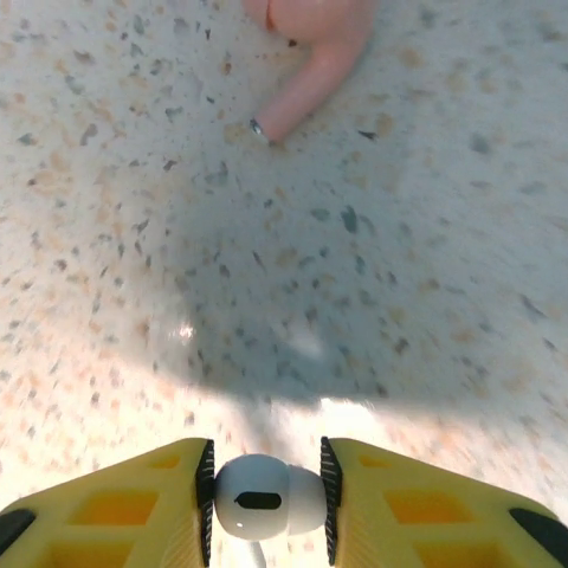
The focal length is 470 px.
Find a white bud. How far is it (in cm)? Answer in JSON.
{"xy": [265, 502], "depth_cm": 8.8}
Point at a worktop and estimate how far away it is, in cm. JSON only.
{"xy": [58, 237], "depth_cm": 10.0}
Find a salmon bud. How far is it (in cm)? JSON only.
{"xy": [320, 79], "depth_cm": 7.8}
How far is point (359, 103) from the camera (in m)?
0.083
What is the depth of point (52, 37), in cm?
8.6
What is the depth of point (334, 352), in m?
0.101
